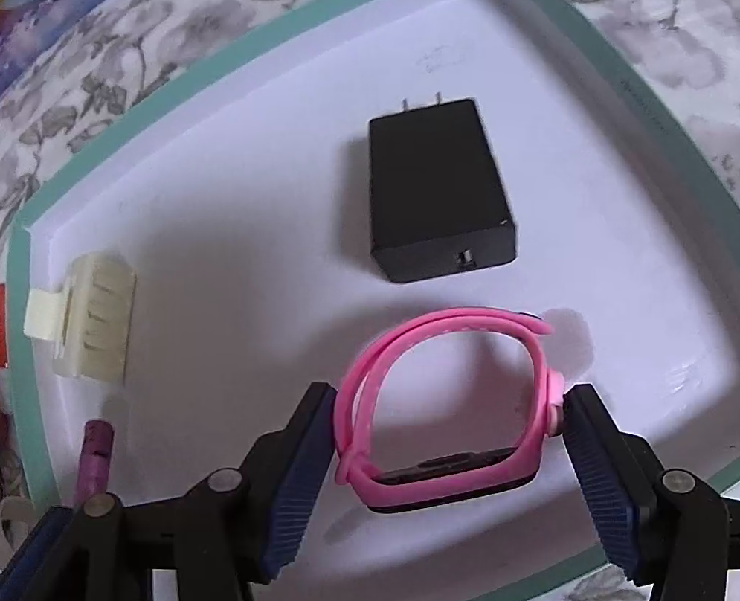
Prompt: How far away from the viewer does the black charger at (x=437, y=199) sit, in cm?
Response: 12.8 centimetres

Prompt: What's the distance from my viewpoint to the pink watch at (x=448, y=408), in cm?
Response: 14.1 centimetres

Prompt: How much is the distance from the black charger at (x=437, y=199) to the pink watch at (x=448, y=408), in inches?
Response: 2.6 inches

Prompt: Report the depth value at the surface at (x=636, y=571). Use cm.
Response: 5.9 centimetres

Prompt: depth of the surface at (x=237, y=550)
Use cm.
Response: 7.1 centimetres

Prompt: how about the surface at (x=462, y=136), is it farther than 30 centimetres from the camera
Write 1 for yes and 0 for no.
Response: 0

